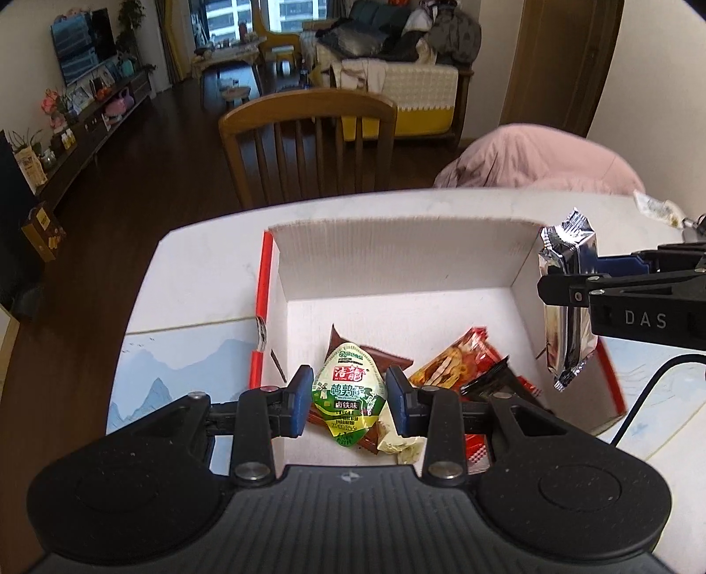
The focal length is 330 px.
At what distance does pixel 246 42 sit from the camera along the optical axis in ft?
8.955

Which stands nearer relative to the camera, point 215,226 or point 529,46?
point 215,226

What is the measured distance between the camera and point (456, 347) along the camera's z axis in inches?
11.65

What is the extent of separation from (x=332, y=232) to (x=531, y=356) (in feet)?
0.832

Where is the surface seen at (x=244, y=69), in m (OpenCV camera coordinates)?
(-1.221, -2.625, 3.043)

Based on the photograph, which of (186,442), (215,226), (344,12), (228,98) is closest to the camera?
(186,442)

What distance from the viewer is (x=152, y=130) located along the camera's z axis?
2452 millimetres

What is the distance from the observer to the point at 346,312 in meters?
0.361

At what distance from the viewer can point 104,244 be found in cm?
151.2

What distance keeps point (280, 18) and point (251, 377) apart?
4935 mm

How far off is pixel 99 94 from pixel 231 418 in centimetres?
374.7

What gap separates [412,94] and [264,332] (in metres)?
1.823

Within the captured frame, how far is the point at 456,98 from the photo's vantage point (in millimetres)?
1637

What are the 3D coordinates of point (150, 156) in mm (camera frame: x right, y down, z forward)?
(-1578, -1104, 2111)

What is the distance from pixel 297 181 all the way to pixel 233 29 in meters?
3.362

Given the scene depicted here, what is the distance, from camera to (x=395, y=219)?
0.295m

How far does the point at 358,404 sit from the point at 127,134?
360.9 centimetres

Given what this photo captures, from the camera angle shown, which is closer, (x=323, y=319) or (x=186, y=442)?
(x=186, y=442)

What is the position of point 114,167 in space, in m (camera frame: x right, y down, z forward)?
(-1.931, -1.049, 2.061)

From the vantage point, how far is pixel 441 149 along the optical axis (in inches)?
76.49

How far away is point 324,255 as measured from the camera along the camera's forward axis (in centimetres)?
31.9

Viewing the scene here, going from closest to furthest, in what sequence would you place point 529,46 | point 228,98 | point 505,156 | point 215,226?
1. point 215,226
2. point 505,156
3. point 529,46
4. point 228,98
